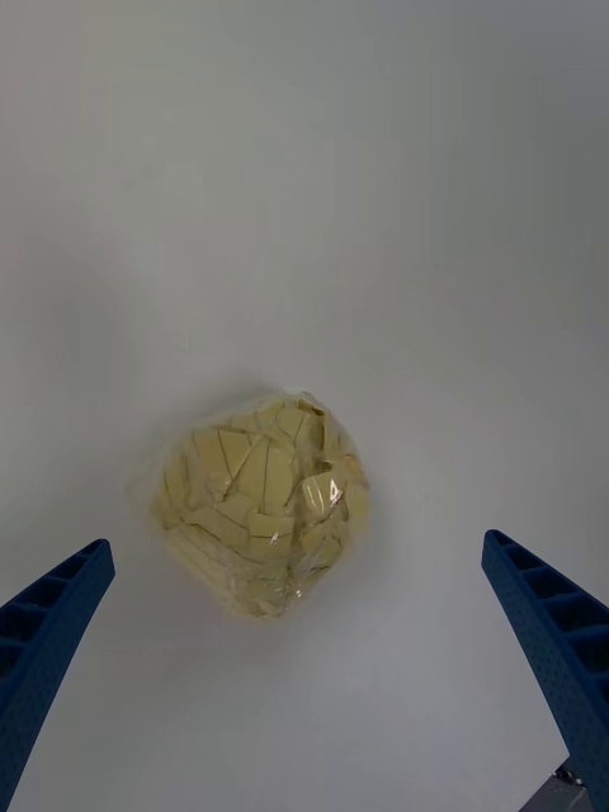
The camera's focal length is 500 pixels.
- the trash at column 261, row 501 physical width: 2 in
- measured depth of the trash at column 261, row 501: 5 in
